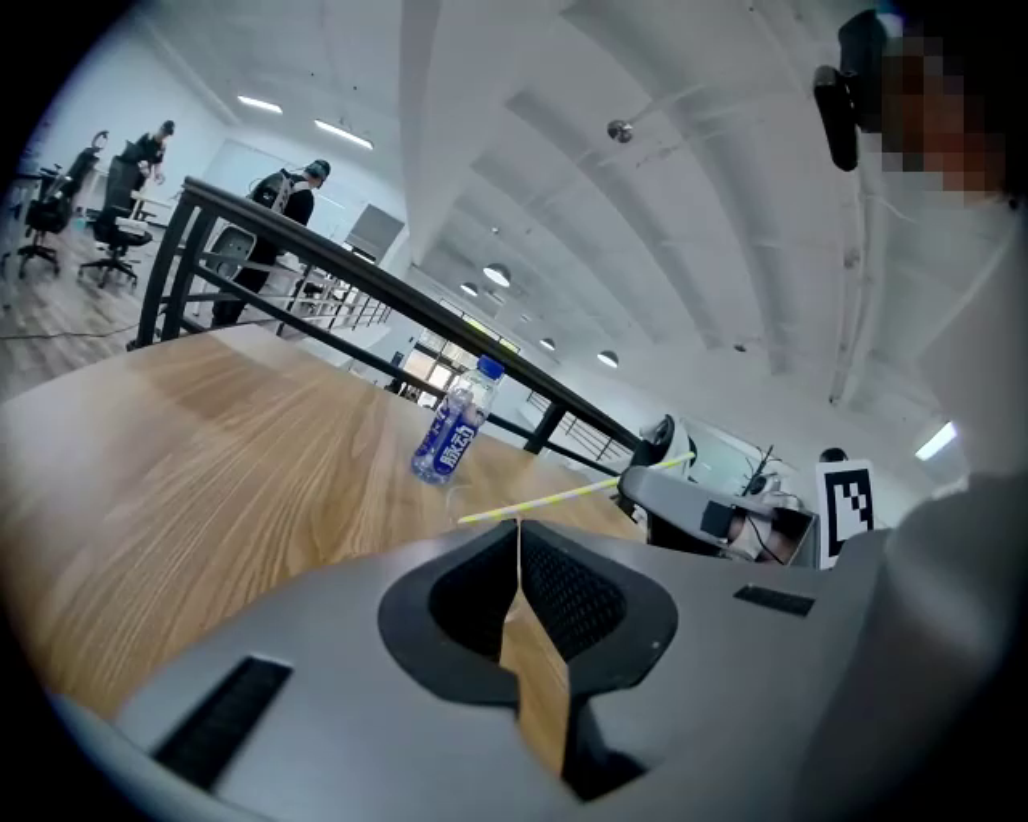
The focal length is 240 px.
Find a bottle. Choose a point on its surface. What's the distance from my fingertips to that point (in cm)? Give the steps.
Where the fingertips would meet: pixel (534, 519), depth ≈ 11.0 cm
Bottle: pixel (461, 411), depth ≈ 33.5 cm
Ahead = object depth − fingertip depth = 33.5 − 11.0 = 22.5 cm
Right of the fingertips ≈ -8.7 cm
Down from the fingertips ≈ -4.8 cm
Total distance = √(ahead² + right² + down²) = √(22.5² + (-8.7)² + (-4.8)²) = 24.6 cm
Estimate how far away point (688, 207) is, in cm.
206.6
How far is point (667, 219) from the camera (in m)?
2.420
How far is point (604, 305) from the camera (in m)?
5.110
